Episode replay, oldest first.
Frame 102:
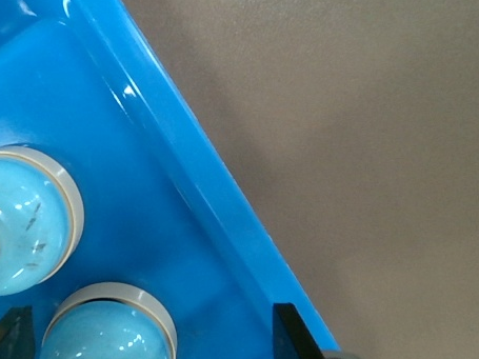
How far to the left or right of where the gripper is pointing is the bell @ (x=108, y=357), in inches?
left 0.7
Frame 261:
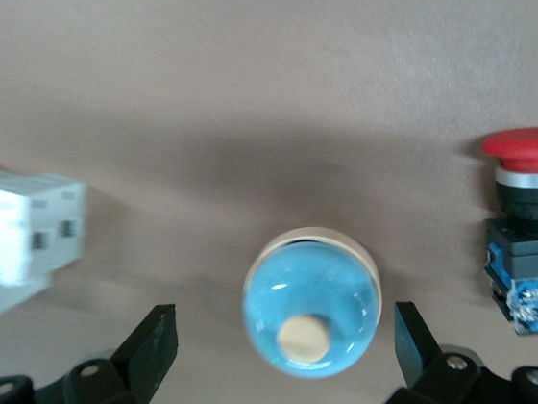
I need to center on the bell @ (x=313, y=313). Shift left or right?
right
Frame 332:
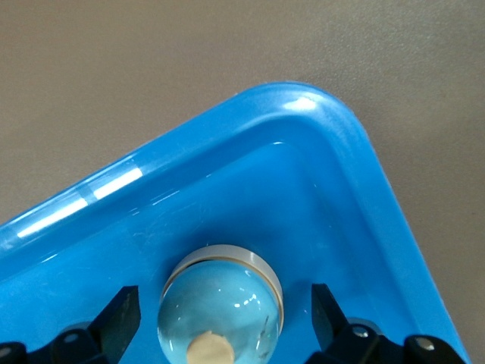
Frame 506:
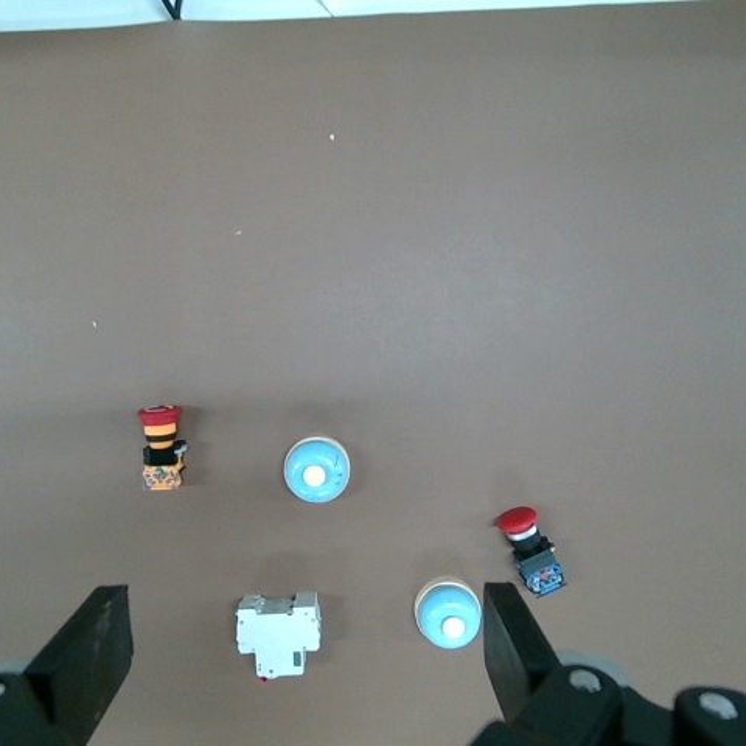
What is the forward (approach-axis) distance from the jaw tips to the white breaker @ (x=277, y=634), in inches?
14.8
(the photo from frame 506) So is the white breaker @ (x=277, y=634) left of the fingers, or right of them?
left
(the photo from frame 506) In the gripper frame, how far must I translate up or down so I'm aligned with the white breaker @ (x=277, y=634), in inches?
down 9.0
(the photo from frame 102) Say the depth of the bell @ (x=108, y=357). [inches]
6.6
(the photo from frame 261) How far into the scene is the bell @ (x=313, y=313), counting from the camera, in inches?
5.6
